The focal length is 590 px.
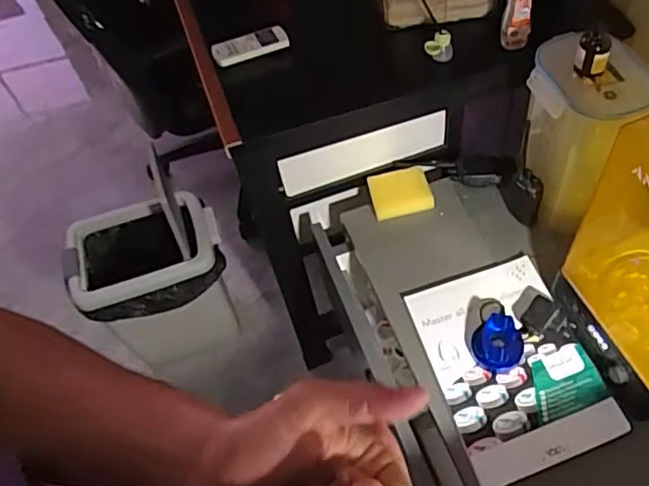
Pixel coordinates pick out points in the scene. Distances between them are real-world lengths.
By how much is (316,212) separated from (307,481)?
0.757 meters

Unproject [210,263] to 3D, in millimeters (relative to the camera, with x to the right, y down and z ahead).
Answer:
(-229, 41, 1282)

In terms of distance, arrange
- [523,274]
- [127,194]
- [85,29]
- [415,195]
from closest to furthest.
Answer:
[523,274] < [415,195] < [85,29] < [127,194]

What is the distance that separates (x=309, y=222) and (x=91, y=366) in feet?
2.291

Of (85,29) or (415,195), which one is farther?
(85,29)

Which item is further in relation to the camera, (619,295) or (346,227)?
(346,227)

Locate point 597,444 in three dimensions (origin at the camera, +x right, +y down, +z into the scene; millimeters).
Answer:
(347, 258, 723)

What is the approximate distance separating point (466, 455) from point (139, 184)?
4.819ft

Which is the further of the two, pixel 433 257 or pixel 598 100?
pixel 433 257

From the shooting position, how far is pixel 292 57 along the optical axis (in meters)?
0.960

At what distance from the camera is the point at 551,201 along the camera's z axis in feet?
2.965

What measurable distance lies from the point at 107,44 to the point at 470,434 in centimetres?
96.4

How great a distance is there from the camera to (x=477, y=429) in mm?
766

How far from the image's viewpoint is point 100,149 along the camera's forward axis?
2019mm

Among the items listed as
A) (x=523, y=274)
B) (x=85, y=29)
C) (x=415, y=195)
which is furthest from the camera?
(x=85, y=29)

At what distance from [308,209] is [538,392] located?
0.492 meters

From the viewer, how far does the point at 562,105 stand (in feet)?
2.433

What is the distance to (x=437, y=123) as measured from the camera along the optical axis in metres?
0.968

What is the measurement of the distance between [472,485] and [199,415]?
1.668 ft

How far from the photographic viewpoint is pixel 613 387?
741mm

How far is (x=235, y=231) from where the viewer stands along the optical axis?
1739 mm

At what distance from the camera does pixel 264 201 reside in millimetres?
1031

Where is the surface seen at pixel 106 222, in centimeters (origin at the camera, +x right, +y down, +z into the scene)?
(-45.4, -4.7, 135.2)
